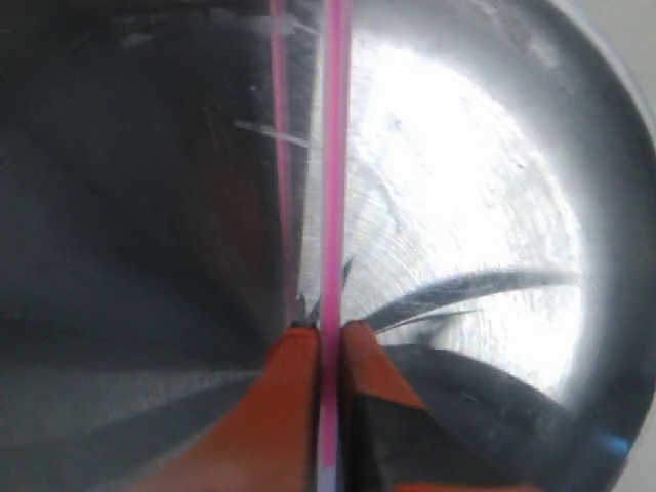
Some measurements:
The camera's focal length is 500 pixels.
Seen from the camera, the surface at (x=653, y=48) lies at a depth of 13.4 centimeters.
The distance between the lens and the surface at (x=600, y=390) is 16.3 centimeters.
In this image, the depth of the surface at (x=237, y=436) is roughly 7.1 centimeters.
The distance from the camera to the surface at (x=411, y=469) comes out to 6.3 centimeters.
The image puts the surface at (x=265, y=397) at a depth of 8.2 centimeters.
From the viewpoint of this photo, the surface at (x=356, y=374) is 8.9 centimeters away.
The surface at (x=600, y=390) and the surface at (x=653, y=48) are 10.3 centimeters apart.
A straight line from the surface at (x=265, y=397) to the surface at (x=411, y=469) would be 2.8 centimeters long.
